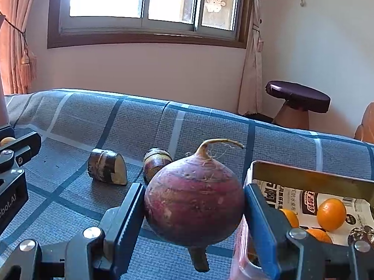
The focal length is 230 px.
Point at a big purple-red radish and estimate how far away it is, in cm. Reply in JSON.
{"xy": [195, 202], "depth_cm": 9.4}
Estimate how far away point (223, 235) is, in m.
0.097
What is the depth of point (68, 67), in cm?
102.6
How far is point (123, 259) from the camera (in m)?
0.074
